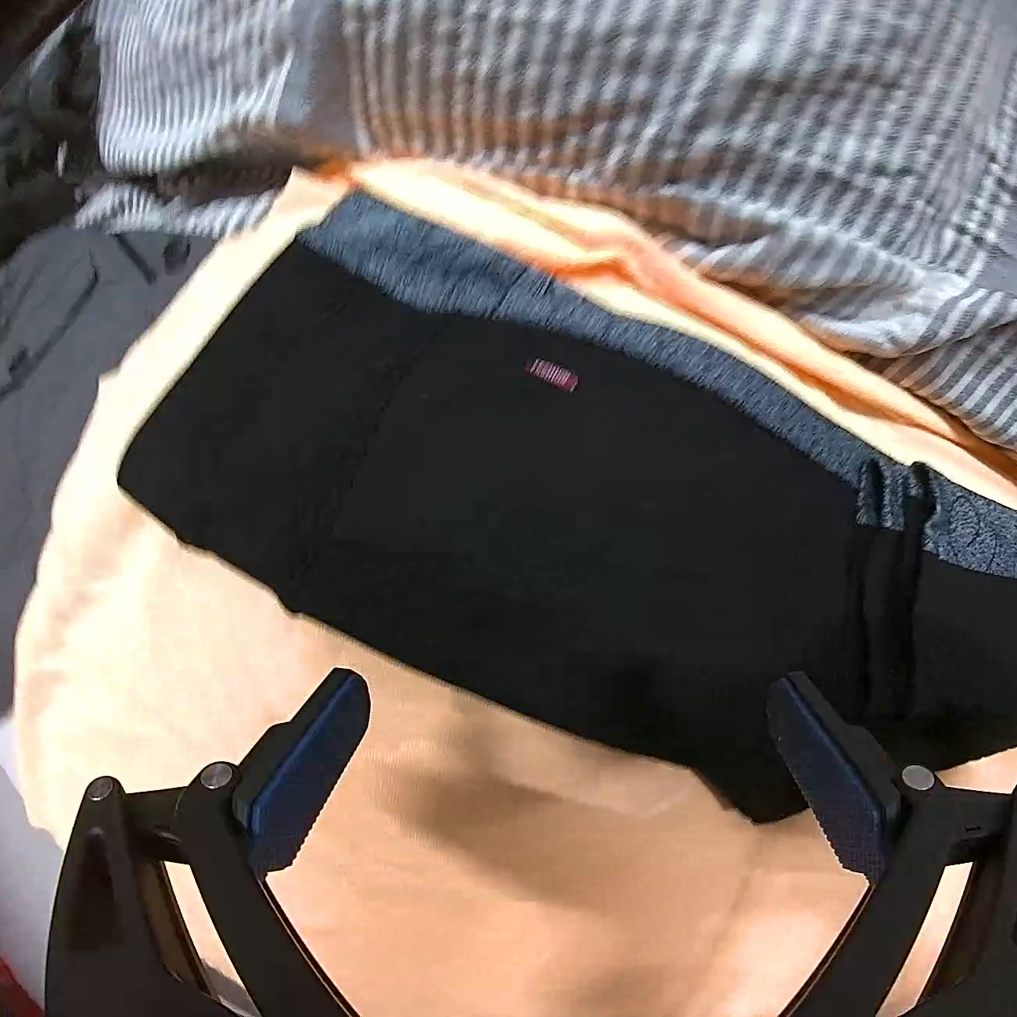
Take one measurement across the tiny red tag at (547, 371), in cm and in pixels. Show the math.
Real size ≈ 2.5 cm
Edges: (529, 362), (577, 386)
Size in pixels = √((577 - 529)² + (386 - 362)²) = 54 px
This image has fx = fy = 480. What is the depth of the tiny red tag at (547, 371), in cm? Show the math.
Distance from the camera = focal length · real size / size in pixels = 480 · 2.5 / 54 = 22.2 cm
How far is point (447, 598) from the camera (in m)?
0.19
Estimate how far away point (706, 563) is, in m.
0.21
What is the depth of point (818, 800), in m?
0.08
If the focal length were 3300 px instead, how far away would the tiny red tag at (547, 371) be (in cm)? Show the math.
Distance from the camera = focal length · real size / size in pixels = 3300 · 2.5 / 54 = 152.8 cm
